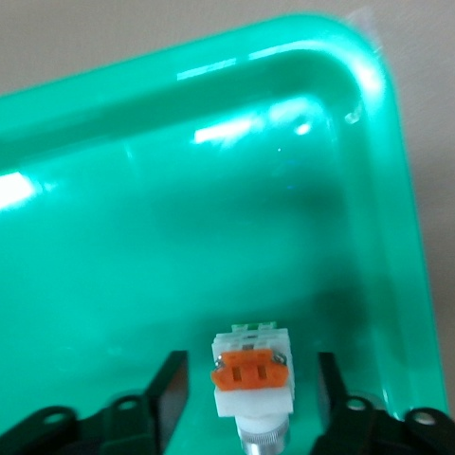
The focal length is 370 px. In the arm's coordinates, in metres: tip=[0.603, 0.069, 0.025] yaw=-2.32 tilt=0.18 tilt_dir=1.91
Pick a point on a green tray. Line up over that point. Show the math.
Green tray: pixel (165, 198)
Where the gripper would land: (252, 370)
Gap right in the image ≈ -0.045 m
Gap up in the image ≈ 0.073 m
Image right, in the arm's axes = (cos(yaw), sin(yaw)) = (cos(-2.32), sin(-2.32)) = (-0.681, -0.732)
Image up, in the arm's axes = (-sin(yaw), cos(yaw)) = (0.732, -0.681)
Move = gap right × image right + gap up × image up = -0.045 × (-0.681, -0.732) + 0.073 × (0.732, -0.681) = (0.084, -0.017) m
Goal = tip + move = (0.603, 0.069) + (0.084, -0.017) = (0.687, 0.052) m
Distance to move = √(0.084² + (-0.017)²) = 0.086 m
Lined up already (within 0.02 m)? 0.086 ≥ 0.02, so no
